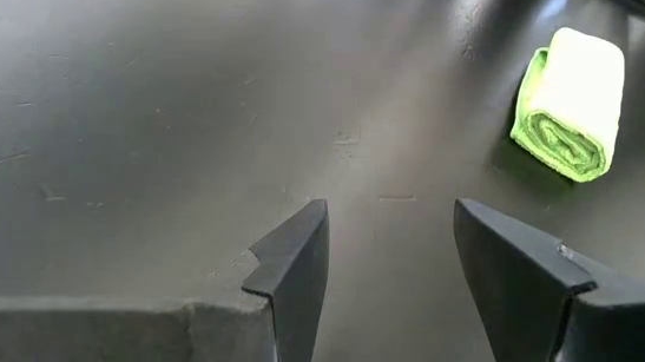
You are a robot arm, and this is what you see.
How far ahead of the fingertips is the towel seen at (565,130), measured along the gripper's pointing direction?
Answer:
13.0cm
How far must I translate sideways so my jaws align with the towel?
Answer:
Right: 12.0cm
